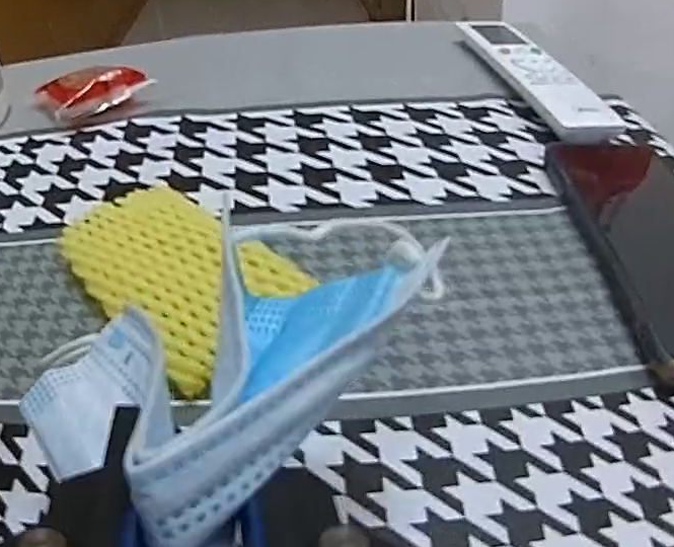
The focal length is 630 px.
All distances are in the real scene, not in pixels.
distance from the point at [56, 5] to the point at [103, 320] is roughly 81.2 inches
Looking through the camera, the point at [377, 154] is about 13.4 inches away.
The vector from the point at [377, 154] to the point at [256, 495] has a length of 10.7 inches.
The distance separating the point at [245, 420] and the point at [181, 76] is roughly 15.7 inches.
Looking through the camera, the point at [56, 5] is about 73.1 inches away.
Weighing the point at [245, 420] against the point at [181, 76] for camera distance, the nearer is the point at [245, 420].
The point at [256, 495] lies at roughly 3.5 inches from the camera.
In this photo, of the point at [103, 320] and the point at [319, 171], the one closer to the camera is the point at [103, 320].
